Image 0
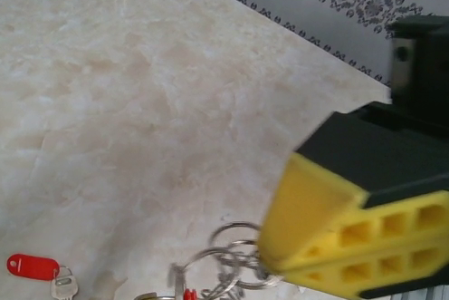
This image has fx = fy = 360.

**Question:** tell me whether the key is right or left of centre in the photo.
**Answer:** left

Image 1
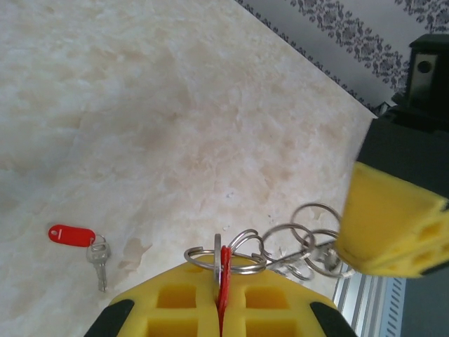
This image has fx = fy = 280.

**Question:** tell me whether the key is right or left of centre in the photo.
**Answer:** left

